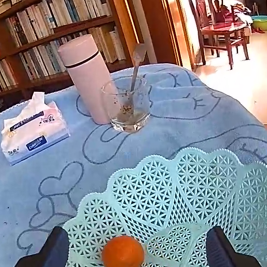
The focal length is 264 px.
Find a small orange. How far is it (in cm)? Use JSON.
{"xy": [123, 255], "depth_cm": 22.6}
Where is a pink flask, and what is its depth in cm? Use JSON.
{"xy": [85, 78], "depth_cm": 41.5}
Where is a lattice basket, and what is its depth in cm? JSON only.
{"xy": [258, 193], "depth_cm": 22.2}
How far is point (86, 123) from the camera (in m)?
0.50
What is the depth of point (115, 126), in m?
0.45
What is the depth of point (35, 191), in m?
0.38
